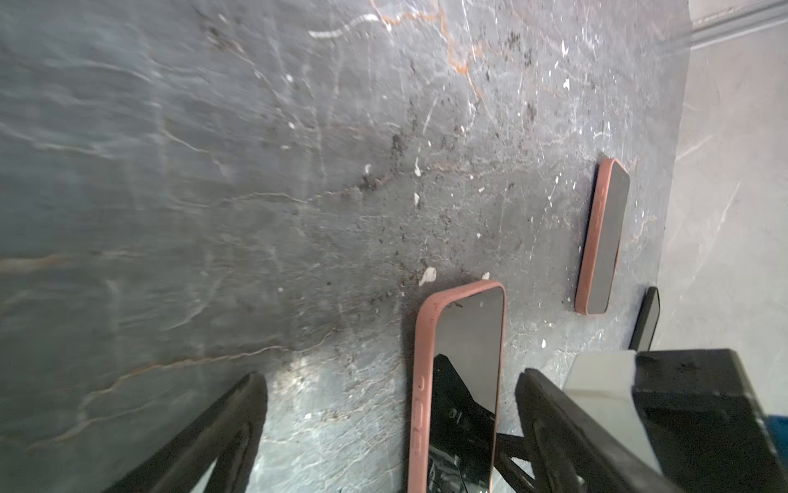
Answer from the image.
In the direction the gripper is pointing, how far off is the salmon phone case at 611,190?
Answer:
The salmon phone case at 611,190 is 0.200 m ahead.
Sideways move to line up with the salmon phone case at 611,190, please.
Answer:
0.221 m to the right or so.
